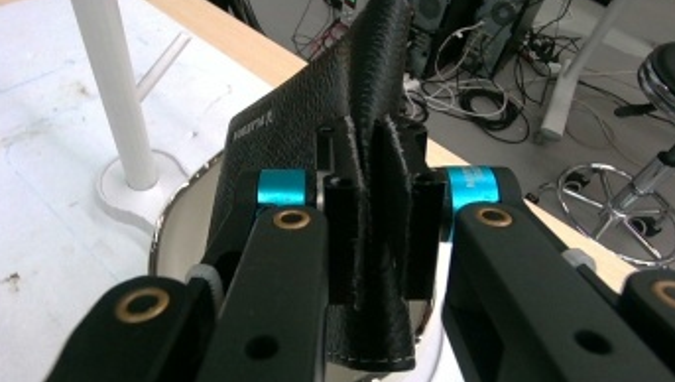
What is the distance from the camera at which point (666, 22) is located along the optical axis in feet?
7.030

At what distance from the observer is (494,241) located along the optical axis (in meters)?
0.070

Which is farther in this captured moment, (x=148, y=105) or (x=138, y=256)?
(x=148, y=105)

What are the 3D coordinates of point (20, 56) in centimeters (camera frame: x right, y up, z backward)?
(-28.5, 12.1, -37.3)

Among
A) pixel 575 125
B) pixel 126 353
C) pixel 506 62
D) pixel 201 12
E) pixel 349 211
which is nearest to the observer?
pixel 126 353

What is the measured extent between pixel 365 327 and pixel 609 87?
2084 millimetres

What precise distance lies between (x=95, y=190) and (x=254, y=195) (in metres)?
0.251

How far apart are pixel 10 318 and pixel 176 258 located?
114 millimetres

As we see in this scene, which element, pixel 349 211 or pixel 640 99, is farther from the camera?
pixel 640 99

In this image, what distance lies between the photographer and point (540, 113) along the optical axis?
159.0 cm

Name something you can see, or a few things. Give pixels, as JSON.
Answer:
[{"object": "wallet", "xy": [329, 109]}]

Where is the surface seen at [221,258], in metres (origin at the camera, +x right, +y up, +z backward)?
(-0.021, -0.012, -0.078)

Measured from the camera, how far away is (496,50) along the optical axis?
1569mm

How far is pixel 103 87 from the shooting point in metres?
0.226

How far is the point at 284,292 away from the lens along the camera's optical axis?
6.0 cm

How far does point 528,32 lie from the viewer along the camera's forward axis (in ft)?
5.813

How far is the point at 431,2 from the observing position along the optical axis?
1.400 m

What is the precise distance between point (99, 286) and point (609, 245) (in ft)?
4.316
